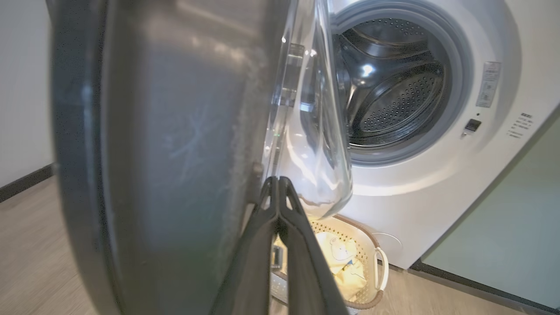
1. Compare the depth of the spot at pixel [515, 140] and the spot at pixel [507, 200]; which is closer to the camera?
spot at pixel [515, 140]
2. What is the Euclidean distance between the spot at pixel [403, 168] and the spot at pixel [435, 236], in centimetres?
21.1
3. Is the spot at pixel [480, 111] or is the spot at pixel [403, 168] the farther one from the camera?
spot at pixel [403, 168]
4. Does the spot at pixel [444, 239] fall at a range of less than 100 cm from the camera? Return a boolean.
True
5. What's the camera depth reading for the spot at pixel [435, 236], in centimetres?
52.7
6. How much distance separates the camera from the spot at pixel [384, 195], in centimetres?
51.8
